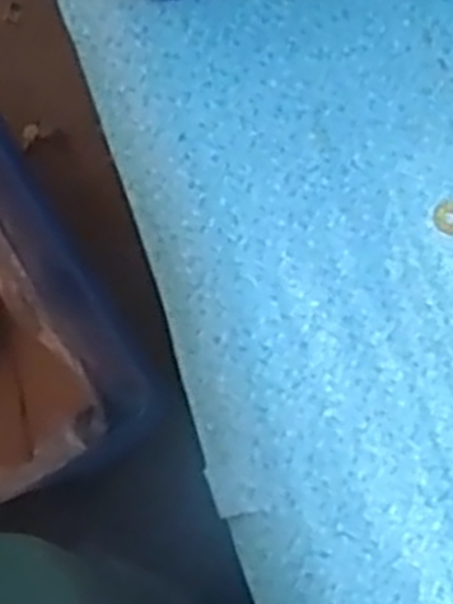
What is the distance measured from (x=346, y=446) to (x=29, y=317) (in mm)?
763

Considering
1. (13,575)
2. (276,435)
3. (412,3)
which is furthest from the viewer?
(13,575)

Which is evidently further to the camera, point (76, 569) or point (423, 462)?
point (76, 569)

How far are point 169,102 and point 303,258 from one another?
0.073 m

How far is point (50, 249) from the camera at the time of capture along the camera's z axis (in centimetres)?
102.0

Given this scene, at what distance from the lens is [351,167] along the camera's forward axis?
0.364m

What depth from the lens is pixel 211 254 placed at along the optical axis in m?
0.351

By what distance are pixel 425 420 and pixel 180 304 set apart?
9.3 centimetres

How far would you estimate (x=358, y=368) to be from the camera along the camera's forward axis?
35.0 centimetres

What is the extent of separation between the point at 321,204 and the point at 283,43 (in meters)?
0.061

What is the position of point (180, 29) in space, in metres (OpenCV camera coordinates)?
(-0.017, -0.098, 0.365)

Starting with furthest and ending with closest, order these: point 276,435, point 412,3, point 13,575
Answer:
1. point 13,575
2. point 412,3
3. point 276,435

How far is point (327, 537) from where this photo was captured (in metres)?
0.336

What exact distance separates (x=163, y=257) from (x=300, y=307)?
0.171 feet

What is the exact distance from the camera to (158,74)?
361 mm

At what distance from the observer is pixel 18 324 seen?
41.63 inches

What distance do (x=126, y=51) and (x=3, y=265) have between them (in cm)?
70.5

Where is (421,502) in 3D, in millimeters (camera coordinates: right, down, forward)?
(65, 67, 343)

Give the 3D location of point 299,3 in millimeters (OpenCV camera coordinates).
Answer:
(26, -109, 373)

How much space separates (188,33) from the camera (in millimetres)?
365

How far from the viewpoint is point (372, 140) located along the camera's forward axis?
0.367 metres

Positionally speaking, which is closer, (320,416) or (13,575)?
(320,416)

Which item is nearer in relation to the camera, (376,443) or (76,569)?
(376,443)
